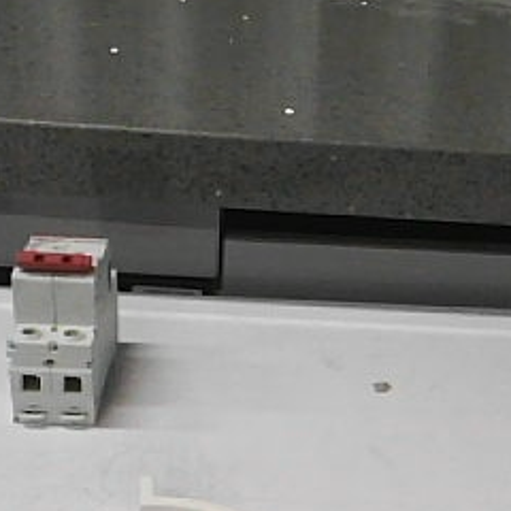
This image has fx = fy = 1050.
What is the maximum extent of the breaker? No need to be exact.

Approx. 83 mm

